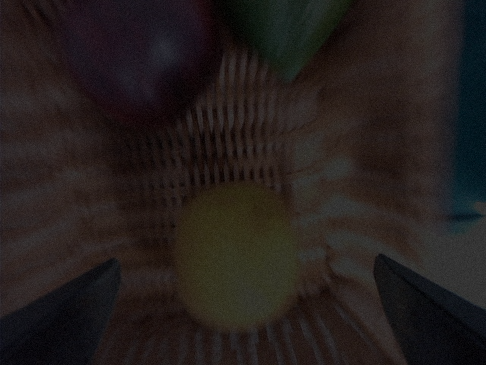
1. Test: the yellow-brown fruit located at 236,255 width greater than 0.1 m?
no
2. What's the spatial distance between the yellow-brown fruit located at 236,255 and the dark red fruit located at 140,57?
0.081 m
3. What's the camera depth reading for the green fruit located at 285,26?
0.123 m
